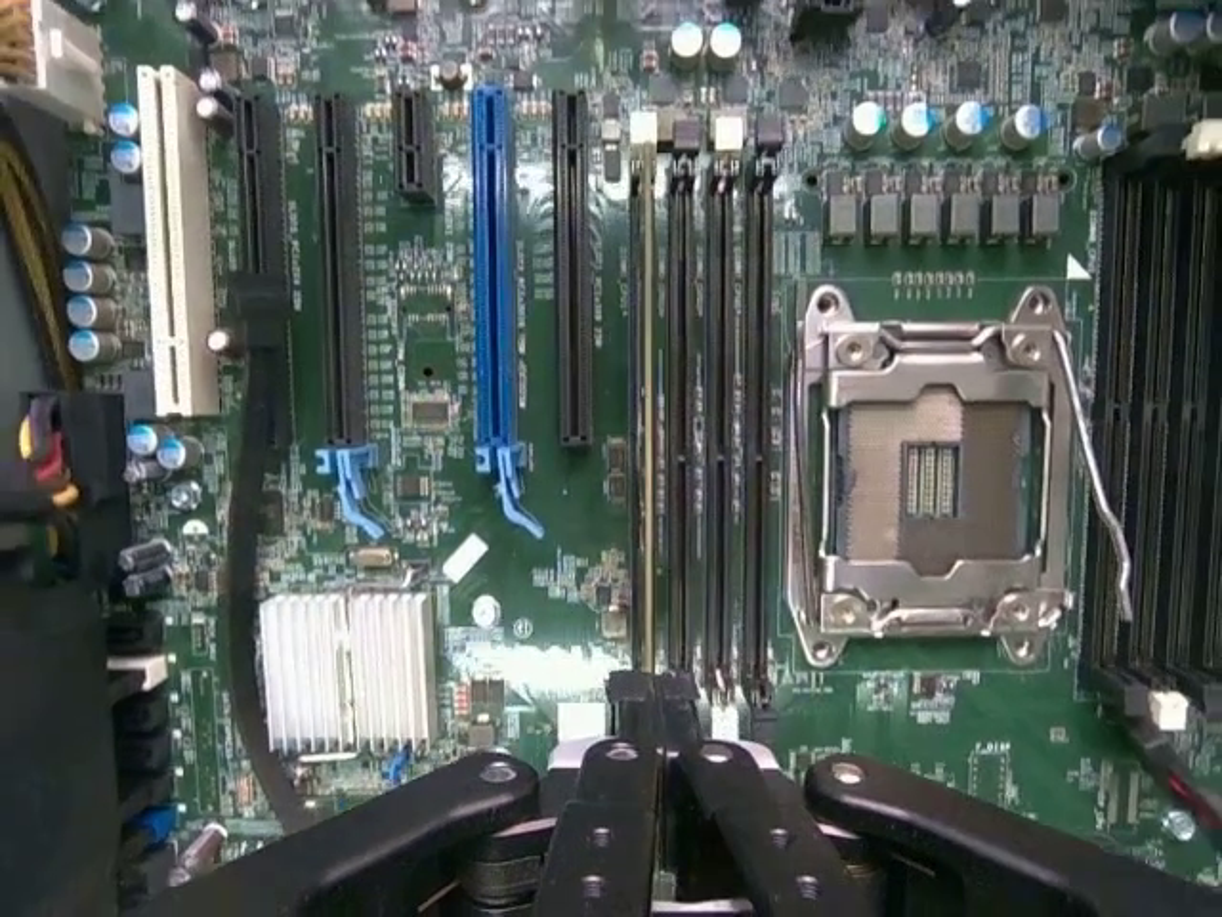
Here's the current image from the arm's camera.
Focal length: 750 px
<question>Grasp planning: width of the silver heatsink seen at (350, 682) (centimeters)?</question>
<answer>4.6</answer>
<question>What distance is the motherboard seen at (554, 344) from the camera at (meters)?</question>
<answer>0.201</answer>
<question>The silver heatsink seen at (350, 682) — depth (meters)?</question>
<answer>0.203</answer>
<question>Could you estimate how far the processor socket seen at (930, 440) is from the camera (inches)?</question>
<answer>7.9</answer>
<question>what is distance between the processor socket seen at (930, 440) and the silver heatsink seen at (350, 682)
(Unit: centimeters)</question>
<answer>16.9</answer>
